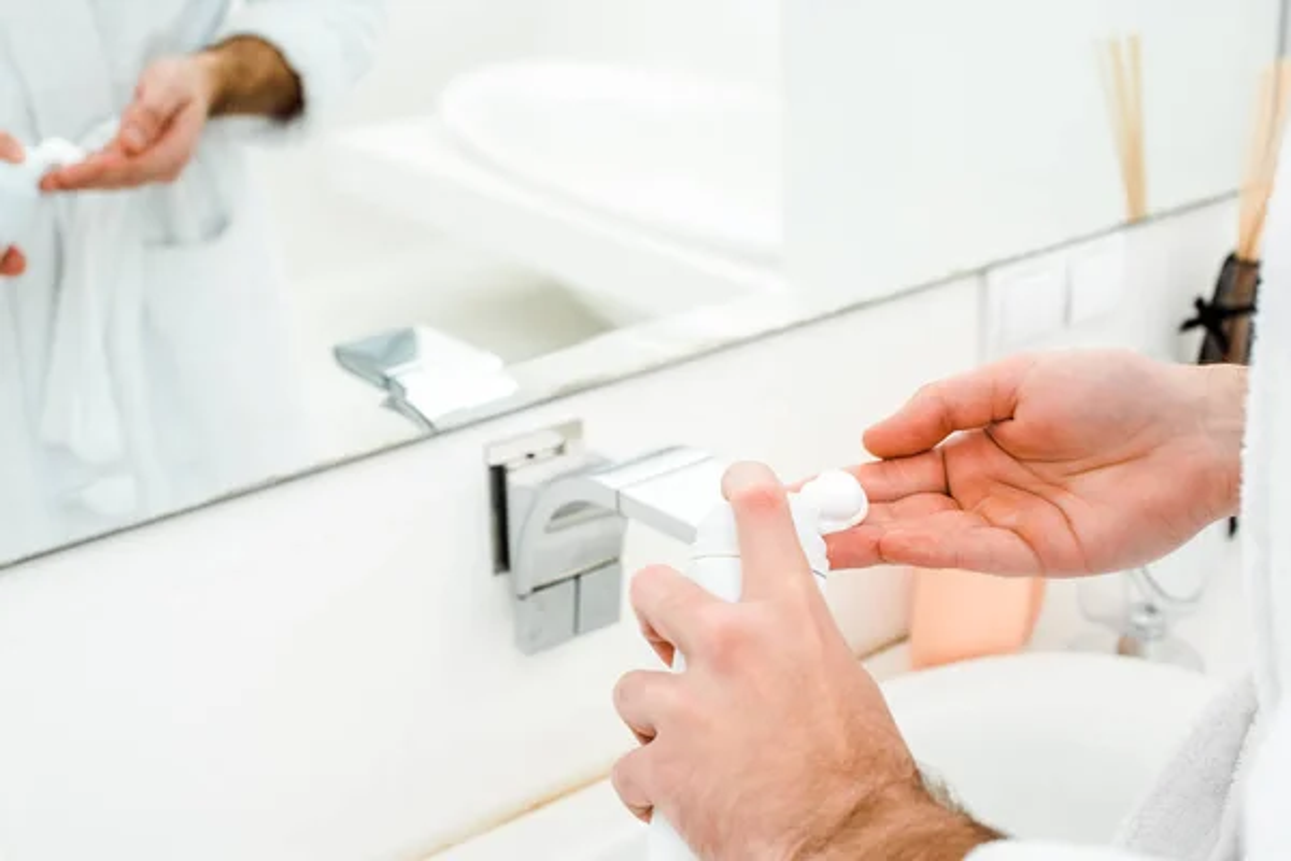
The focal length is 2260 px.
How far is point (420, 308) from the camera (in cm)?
106.1
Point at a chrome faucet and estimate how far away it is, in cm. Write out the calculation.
Position in the image: (584, 524)
Endpoints: (513, 582), (693, 448)
Size in the image = √((693 − 513)² + (582 − 448)²) = 224 px
True size ≈ 11.0 cm
Depth = focal length × true size / size in the image = 2260 × 11.0 / 224 = 111.0 cm
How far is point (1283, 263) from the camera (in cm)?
83.4
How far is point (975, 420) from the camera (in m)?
1.04
